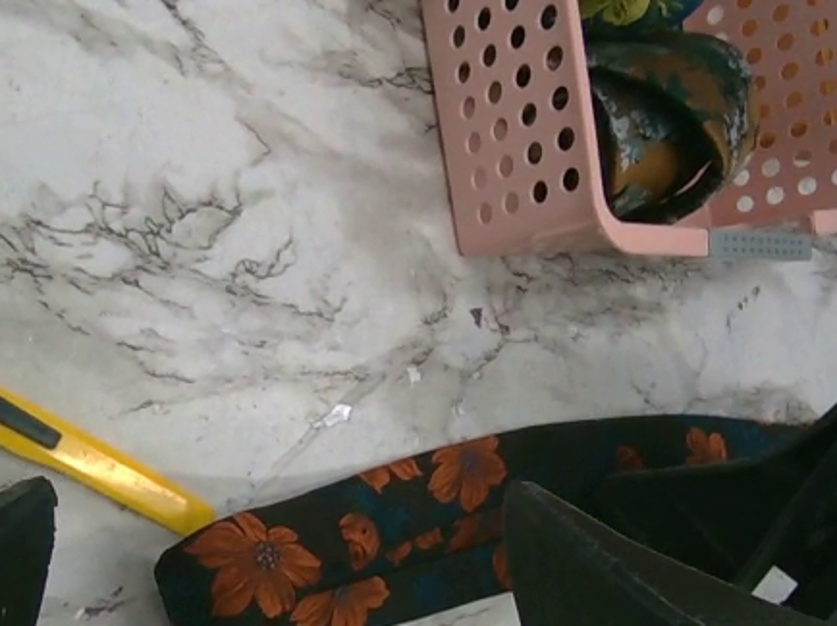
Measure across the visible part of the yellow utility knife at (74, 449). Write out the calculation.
Physical size ≈ 1.4 cm
Opposite edges: (62, 472), (84, 432)
Size in the image = sqrt((84 - 62)^2 + (472 - 432)^2) = 46 px
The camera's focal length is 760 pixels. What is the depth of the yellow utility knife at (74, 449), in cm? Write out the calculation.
Distance = focal length * physical size / size in the image = 760 * 1.4 / 46 = 23.1 cm
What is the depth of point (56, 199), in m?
0.250
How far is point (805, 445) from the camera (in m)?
0.267
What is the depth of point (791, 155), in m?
0.386
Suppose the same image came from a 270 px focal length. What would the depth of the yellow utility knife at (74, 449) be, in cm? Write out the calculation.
Distance = focal length * physical size / size in the image = 270 * 1.4 / 46 = 8.2 cm
